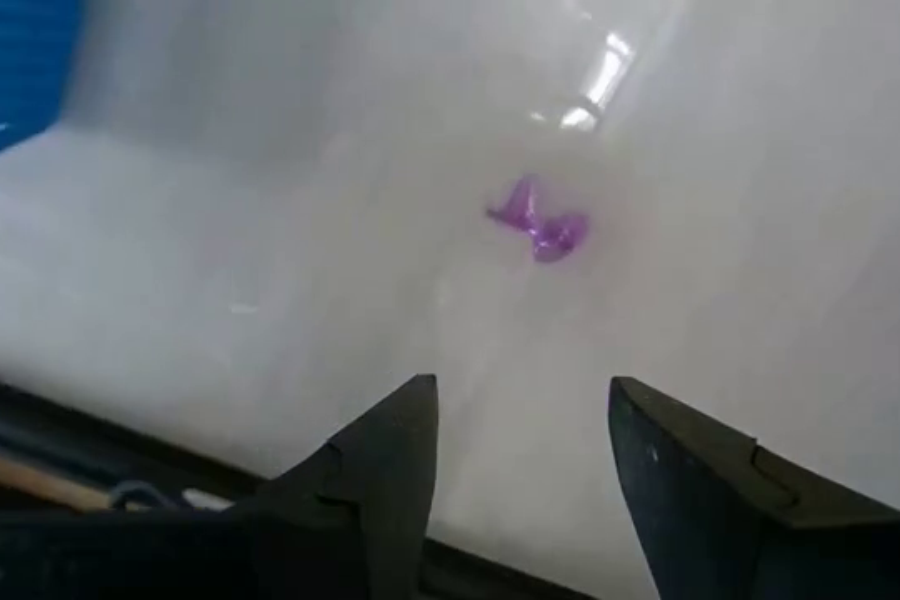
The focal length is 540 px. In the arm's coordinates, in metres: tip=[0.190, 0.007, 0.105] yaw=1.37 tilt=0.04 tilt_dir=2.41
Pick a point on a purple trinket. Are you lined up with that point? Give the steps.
Purple trinket: pixel (539, 220)
Going straight down, the gripper lands at: (497, 267)
Gap right in the picture ~ 0.016 m
Gap up in the picture ~ 0.018 m
Picture right, in the arm's axes = (cos(yaw), sin(yaw)) = (cos(1.37), sin(1.37)) = (0.199, 0.980)
Picture up, in the arm's axes = (-sin(yaw), cos(yaw)) = (-0.980, 0.199)
Move = gap right * picture right + gap up * picture up = 0.016 * (0.199, 0.980) + 0.018 * (-0.980, 0.199) = (-0.014, 0.019) m
New position = tip + move = (0.190, 0.007) + (-0.014, 0.019) = (0.176, 0.026) m
Length of the move = sqrt((-0.014)**2 + 0.019**2) = 0.024 m
Lined up (within 0.02 m)? 0.024 >= 0.02, so no
